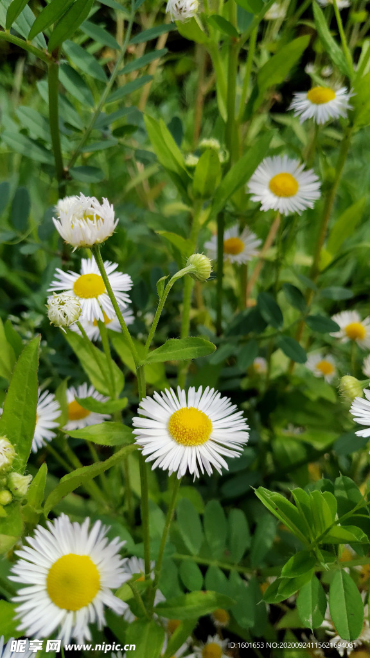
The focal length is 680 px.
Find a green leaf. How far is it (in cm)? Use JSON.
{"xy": [83, 477], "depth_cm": 11.0}
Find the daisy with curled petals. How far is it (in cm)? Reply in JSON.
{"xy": [67, 579], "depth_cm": 11.1}
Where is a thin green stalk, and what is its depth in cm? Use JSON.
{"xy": [56, 122], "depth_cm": 15.6}
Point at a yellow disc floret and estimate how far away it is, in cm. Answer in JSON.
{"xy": [73, 581], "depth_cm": 11.1}
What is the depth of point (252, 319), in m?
0.185
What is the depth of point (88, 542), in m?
0.116
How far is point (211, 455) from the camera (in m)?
0.123
